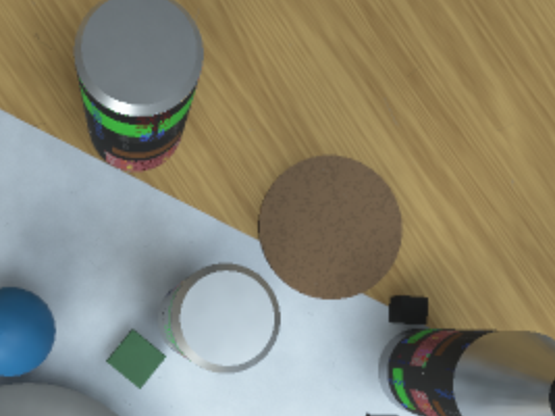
In camera coordinates, the block @ column 136, row 358 has a depth of 0.38 m.
The distance from the camera to point column 339, row 402 is 0.42 m.
The ball @ column 9, row 331 and the can @ column 221, row 319 are 0.14 m apart.
The distance separating point column 88, row 182 and the block @ column 136, row 358 is roughly 0.13 m.
In the comparison between point column 533, row 163 and the can @ column 221, row 319, the closer to the camera is the can @ column 221, row 319.
From where the picture was taken, the ball @ column 9, row 331 is about 0.32 m away.
In this image, the depth of the bottle @ column 504, row 385 is roughly 0.31 m.
Looking through the camera, point column 356, row 61 is about 0.47 m away.
